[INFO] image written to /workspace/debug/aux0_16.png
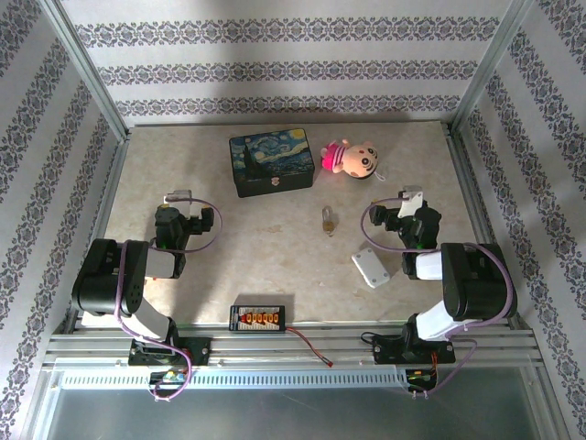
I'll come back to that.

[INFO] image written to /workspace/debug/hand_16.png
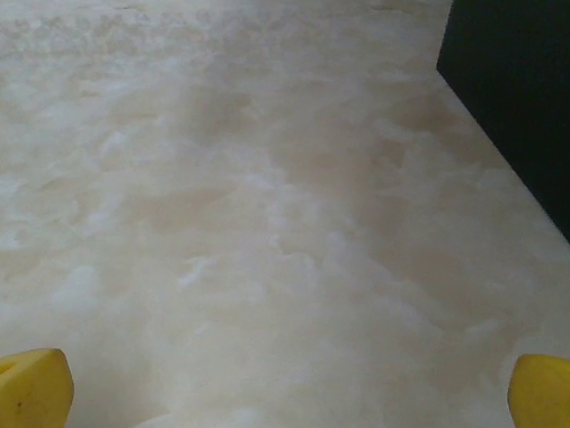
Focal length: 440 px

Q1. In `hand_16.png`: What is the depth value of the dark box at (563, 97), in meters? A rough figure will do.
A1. Roughly 0.19 m from the viewpoint.

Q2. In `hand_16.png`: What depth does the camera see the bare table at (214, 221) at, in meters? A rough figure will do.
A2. Depth: 0.21 m.

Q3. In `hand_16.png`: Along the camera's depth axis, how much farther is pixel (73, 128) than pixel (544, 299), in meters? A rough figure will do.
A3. About 0.08 m.

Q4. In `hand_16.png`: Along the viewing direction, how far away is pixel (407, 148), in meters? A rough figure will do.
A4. Estimated at 0.24 m.

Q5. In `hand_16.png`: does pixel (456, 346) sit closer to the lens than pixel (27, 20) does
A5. yes

